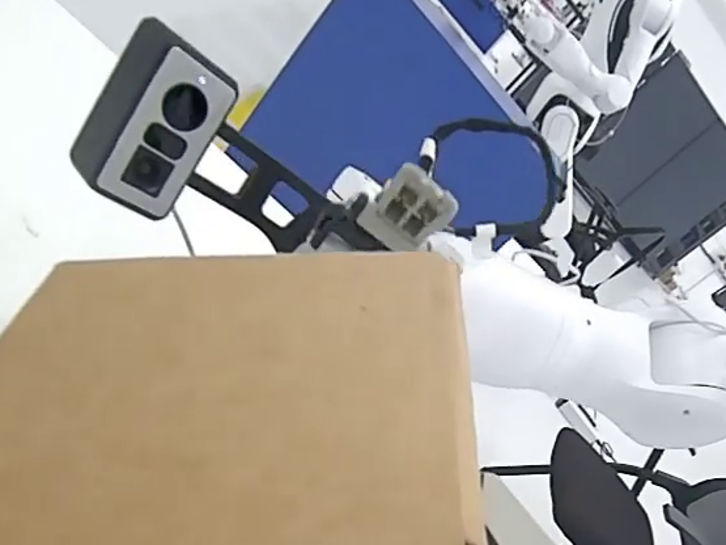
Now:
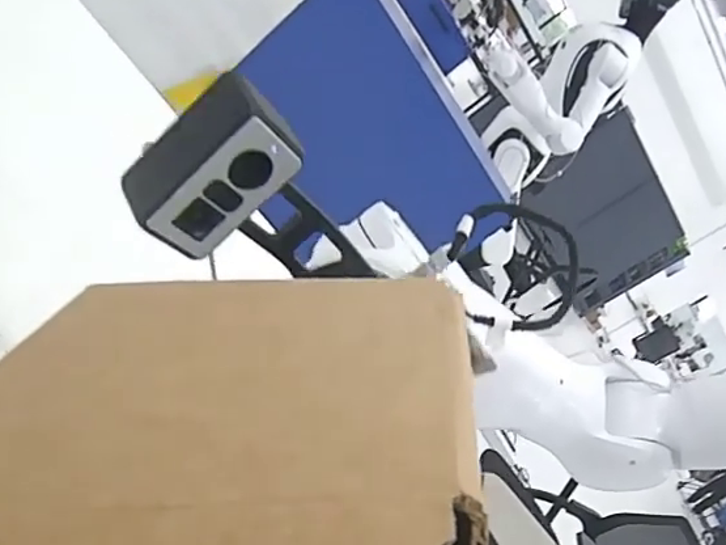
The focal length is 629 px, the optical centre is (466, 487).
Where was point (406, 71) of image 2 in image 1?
[439, 55]
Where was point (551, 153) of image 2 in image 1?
[600, 114]
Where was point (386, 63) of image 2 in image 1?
[417, 51]
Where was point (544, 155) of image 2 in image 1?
[594, 116]
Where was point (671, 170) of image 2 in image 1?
out of view
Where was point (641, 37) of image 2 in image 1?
out of view
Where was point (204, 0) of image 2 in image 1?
[243, 22]
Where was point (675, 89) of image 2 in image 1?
out of view
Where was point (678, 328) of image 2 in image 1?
out of view
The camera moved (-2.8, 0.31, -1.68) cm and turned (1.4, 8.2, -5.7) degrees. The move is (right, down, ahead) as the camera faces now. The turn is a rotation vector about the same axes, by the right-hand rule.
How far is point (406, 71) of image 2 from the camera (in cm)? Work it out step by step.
Same point in image 1: (439, 55)
Lens distortion: too large to triangulate
Depth by eye ≈ 133.2 cm
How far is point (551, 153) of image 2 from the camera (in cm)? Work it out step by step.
Same point in image 1: (600, 114)
Lens distortion: too large to triangulate
Depth by eye ≈ 220.6 cm
